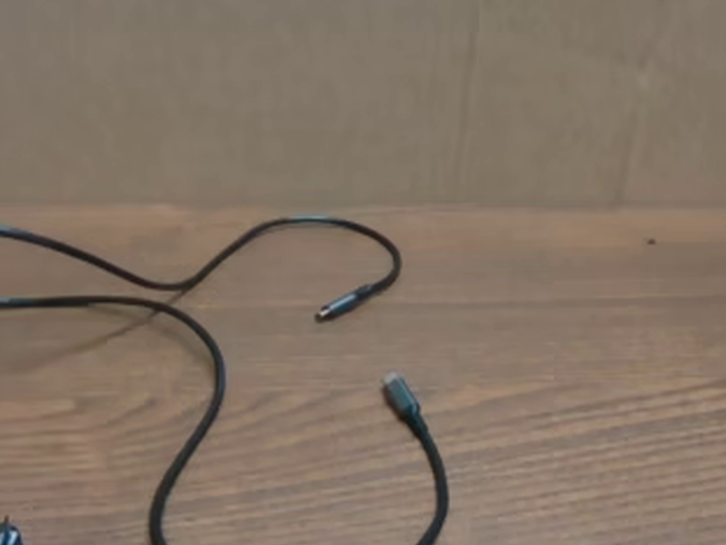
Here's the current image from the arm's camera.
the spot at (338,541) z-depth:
12.4 in
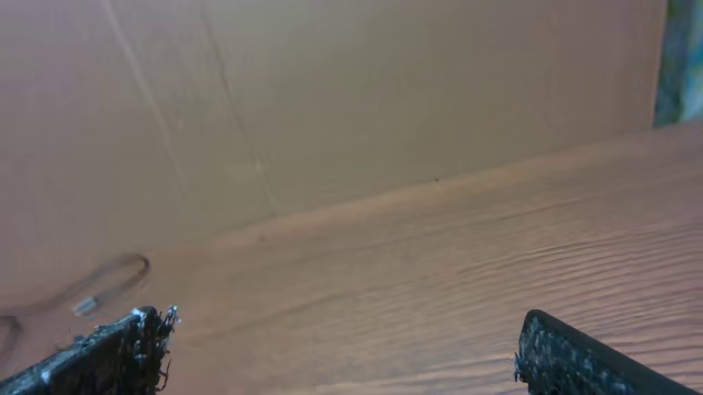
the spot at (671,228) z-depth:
14.7 in
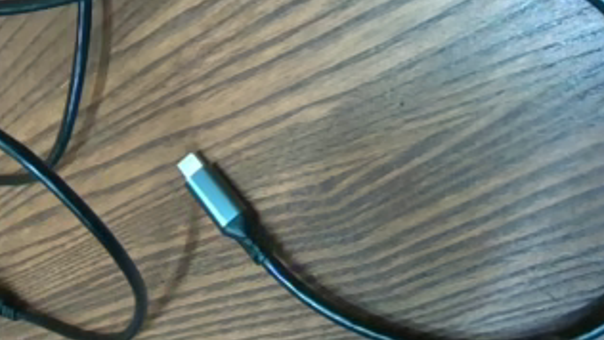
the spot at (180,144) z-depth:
8.4 in
